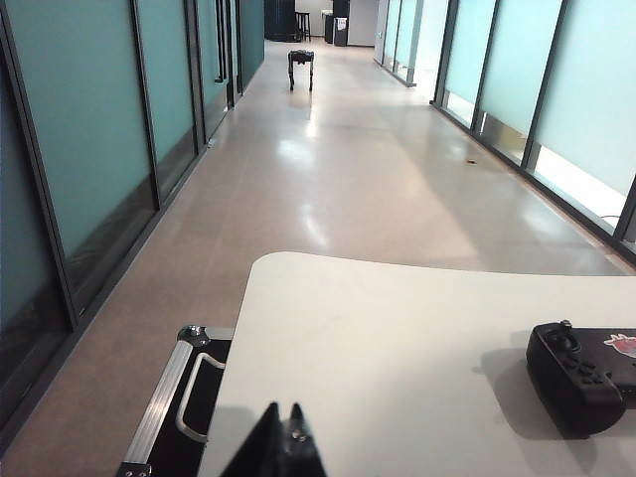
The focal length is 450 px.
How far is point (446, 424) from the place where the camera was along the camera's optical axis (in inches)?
15.25

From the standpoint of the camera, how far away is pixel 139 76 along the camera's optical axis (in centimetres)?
198.1

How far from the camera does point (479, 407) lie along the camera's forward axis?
406 millimetres

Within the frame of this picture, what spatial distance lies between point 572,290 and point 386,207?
204.6 cm

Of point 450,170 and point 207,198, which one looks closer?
point 207,198

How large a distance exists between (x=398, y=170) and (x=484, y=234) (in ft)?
3.351

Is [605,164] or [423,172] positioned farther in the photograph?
[423,172]

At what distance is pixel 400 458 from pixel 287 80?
616.9 centimetres

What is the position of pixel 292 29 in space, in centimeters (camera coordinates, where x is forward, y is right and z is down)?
(680.0, -50.9, -316.0)

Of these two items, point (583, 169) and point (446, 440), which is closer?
point (446, 440)

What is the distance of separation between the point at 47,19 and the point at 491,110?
3.414 m

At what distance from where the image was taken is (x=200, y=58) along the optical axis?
3.101m

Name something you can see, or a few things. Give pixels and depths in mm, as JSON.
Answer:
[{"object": "remote control", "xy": [581, 376], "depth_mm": 391}]

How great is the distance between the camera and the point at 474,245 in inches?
88.04

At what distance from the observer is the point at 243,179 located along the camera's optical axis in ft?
9.509

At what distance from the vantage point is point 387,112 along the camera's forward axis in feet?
16.184

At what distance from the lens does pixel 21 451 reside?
1.104 meters

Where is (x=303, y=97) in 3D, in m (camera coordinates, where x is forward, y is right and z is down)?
(5.297, -0.270, -1.665)
